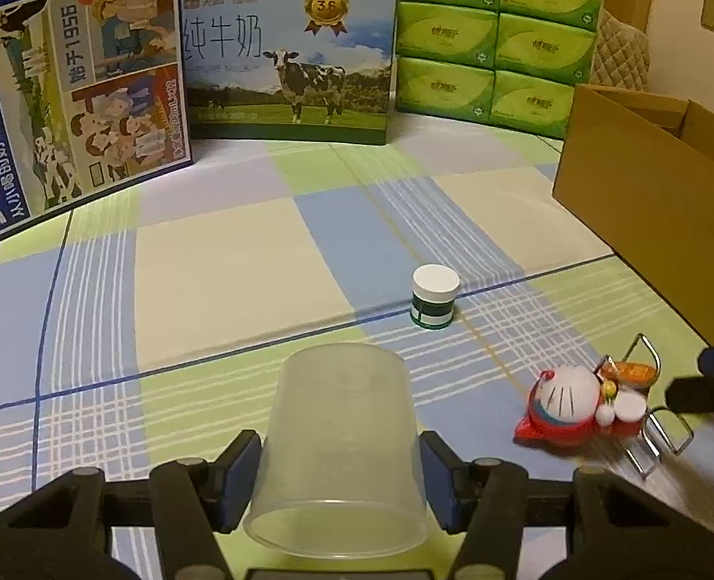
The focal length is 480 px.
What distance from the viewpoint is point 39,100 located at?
1.093 ft

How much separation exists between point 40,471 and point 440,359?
9.84 inches

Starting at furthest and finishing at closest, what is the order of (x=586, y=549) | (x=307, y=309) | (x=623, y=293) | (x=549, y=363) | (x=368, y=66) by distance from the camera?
1. (x=368, y=66)
2. (x=623, y=293)
3. (x=307, y=309)
4. (x=549, y=363)
5. (x=586, y=549)

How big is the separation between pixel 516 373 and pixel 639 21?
995 mm

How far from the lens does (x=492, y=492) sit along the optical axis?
91 millimetres

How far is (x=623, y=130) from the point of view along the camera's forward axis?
0.354 metres

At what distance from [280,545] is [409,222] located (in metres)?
0.324

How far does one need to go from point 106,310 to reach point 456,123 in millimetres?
504

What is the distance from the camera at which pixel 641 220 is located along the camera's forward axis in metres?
0.362

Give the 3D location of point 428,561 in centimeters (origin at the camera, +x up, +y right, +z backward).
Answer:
(-11.9, 3.3, -18.5)

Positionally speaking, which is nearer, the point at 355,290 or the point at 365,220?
the point at 355,290

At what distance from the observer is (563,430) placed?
0.219 meters

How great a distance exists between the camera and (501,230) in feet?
1.363

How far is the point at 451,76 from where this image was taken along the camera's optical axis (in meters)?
0.590

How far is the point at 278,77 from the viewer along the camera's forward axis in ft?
1.614

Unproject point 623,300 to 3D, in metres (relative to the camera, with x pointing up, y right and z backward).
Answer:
(-0.006, 0.219, -0.351)

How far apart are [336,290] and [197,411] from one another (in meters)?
0.133

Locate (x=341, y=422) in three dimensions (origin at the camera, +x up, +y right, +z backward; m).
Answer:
(-0.039, -0.005, -0.139)

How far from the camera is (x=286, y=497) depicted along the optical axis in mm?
116

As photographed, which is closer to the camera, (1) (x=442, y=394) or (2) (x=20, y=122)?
(1) (x=442, y=394)

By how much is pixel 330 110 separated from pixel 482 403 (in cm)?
38.0

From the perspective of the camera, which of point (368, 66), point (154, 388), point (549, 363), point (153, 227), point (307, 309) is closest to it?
point (154, 388)
